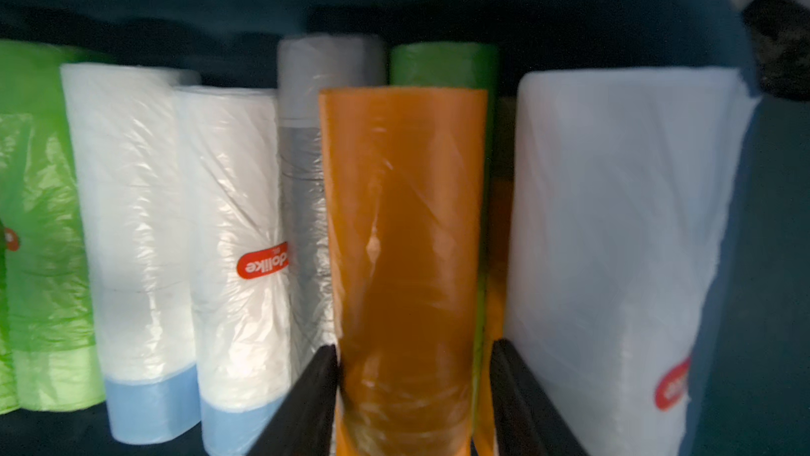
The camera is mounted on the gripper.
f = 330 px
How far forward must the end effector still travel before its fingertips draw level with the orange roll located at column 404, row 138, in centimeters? Approximately 0.6 centimeters.
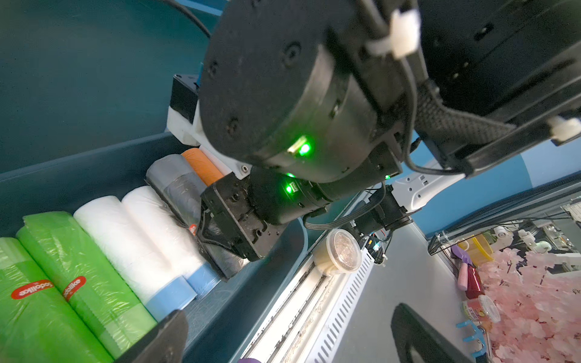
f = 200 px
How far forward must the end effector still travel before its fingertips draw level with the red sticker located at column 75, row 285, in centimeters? Approximately 6.3 centimeters.
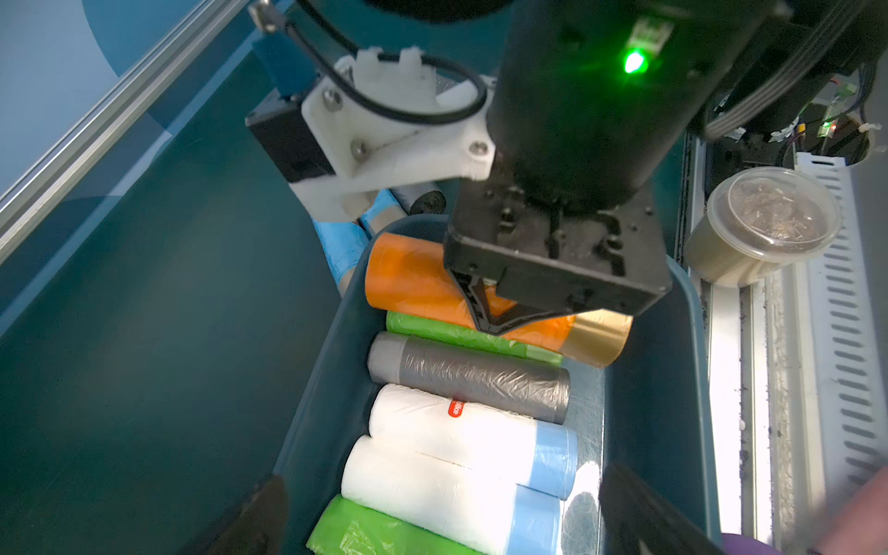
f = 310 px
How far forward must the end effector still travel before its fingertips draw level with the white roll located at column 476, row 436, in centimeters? Approximately 8.8 centimeters.
